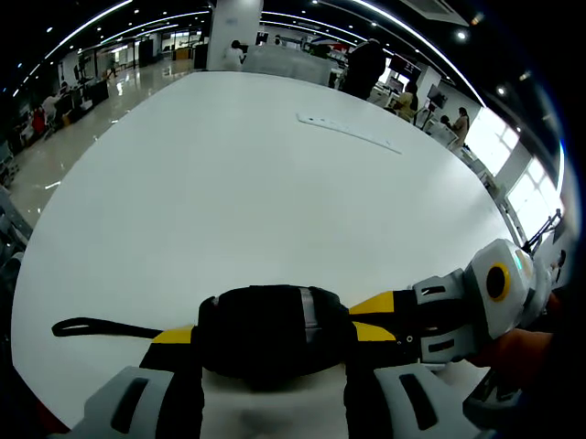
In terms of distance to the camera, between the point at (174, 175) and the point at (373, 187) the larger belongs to the point at (373, 187).
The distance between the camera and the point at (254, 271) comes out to 0.166 meters.
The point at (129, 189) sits 0.183 meters from the camera.
